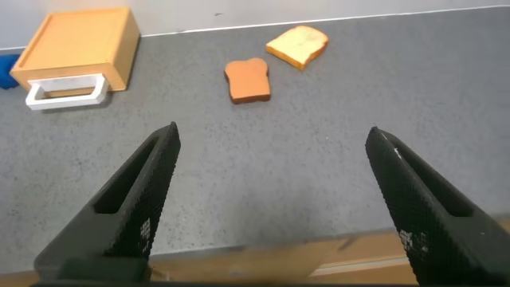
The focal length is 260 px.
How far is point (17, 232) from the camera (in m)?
0.40
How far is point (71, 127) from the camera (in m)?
0.52
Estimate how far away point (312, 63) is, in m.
0.60
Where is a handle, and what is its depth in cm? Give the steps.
Location: (88, 80)
Edges: (27, 95), (106, 88)
Size in pixels = √((106 - 27)² + (95 - 88)²) = 79 px
True size ≈ 15.4 cm
Distance = focal length × true size / size in pixels = 260 × 15.4 / 79 = 50.7 cm
